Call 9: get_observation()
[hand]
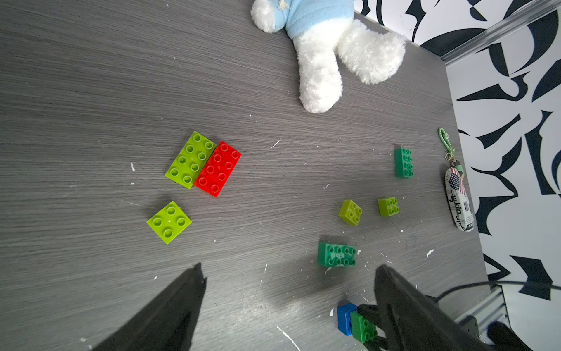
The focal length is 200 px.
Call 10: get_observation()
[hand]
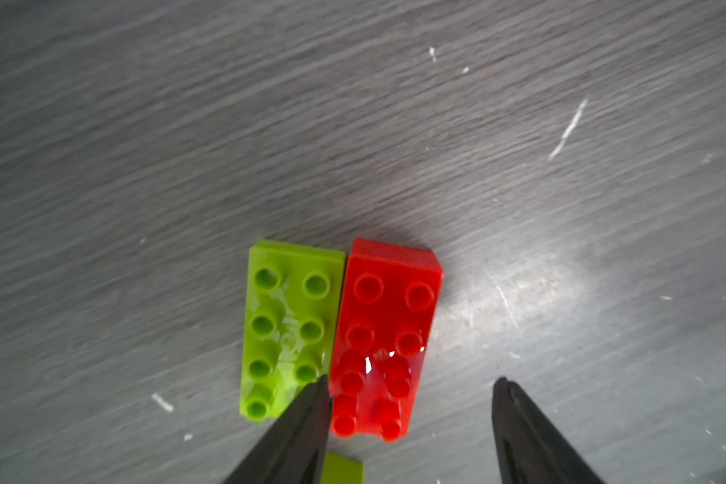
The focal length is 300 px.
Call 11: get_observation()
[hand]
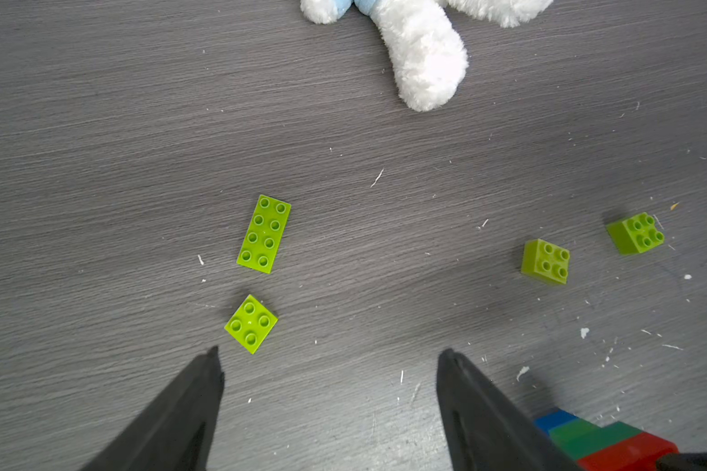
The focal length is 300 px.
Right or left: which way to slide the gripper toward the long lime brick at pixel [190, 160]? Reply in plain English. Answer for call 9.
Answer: It's left for the long lime brick at pixel [190, 160].
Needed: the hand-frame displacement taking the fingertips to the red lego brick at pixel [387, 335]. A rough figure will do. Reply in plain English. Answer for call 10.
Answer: Head 6 millimeters left, 16 millimeters up and 10 millimeters forward.
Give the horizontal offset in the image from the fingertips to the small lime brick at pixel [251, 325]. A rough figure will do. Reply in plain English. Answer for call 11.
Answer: 59 millimeters left, roughly.
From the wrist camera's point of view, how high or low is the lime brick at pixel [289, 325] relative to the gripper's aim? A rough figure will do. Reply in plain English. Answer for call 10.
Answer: You need 14 millimeters up.
